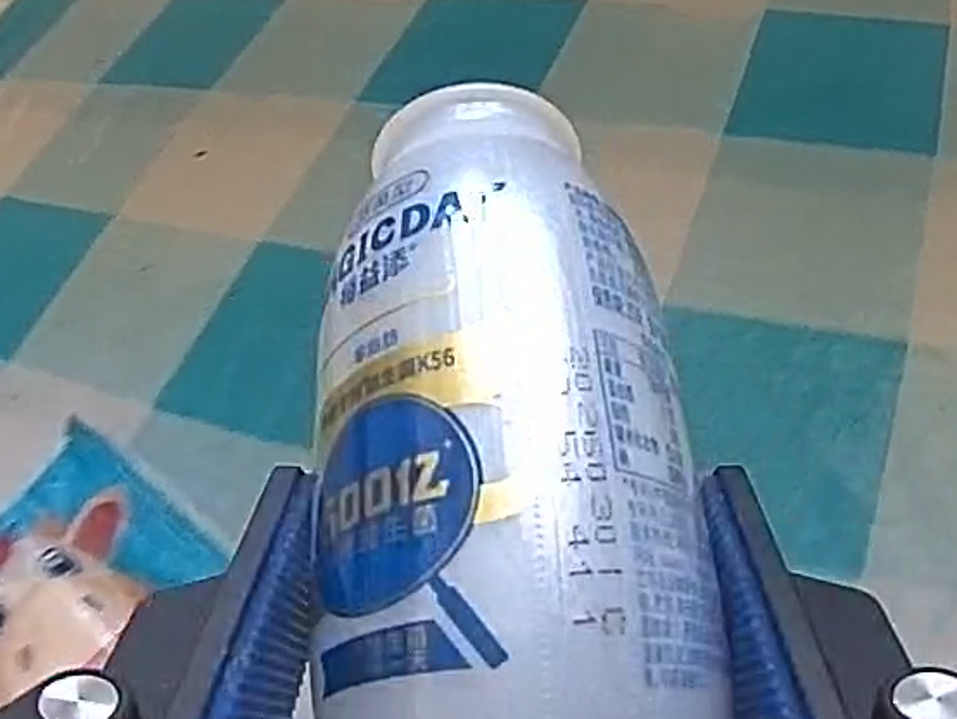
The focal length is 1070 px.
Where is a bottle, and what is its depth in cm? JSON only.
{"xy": [519, 642], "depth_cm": 8.5}
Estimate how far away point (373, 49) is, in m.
0.33
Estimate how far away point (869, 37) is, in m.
0.28
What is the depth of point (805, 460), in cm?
20.2
